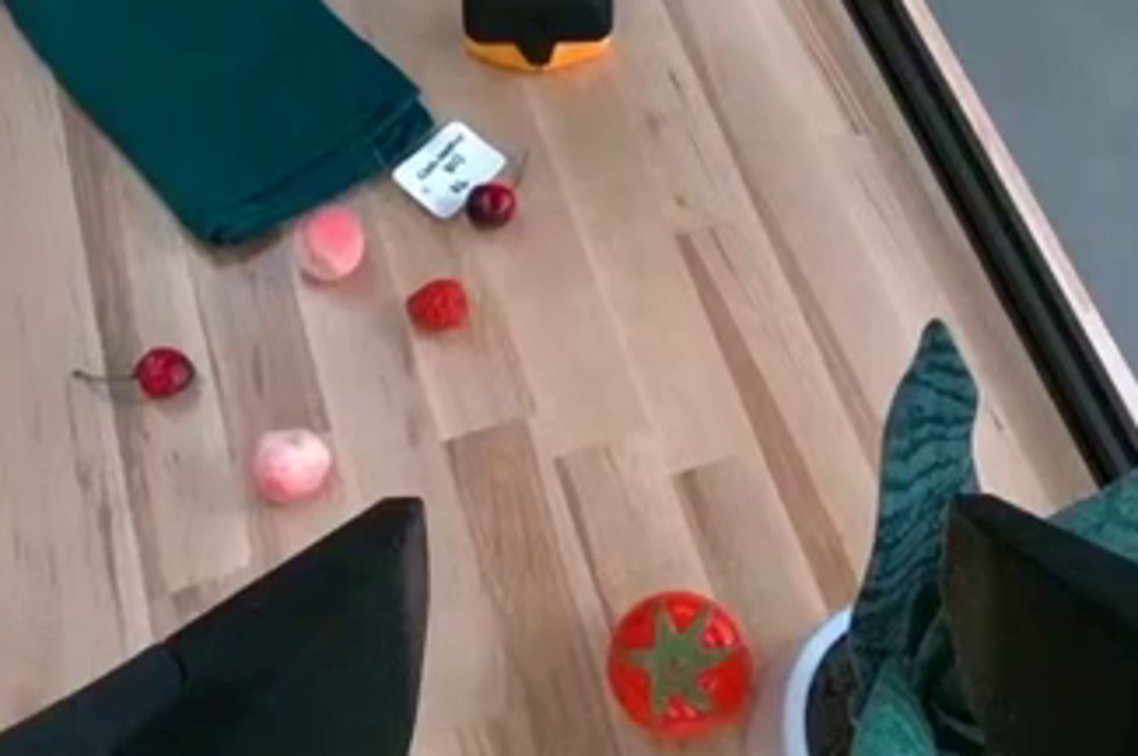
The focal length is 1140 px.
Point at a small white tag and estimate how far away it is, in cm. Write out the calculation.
Location: (456, 159)
Edges: (418, 201), (482, 136)
Size in pixels = √((482 − 418)² + (201 − 136)²) = 91 px
Physical size ≈ 4.7 cm
Depth = focal length × physical size / size in pixels = 1140 × 4.7 / 91 = 58.9 cm
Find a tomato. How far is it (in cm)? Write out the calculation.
Location: (684, 666)
Edges: (679, 593), (679, 736)
Size in pixels = 736 − 593 = 143 px
Physical size ≈ 5.3 cm
Depth = focal length × physical size / size in pixels = 1140 × 5.3 / 143 = 42.3 cm
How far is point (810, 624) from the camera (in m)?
0.478
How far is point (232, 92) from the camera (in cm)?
55.6
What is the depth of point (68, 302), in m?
0.512
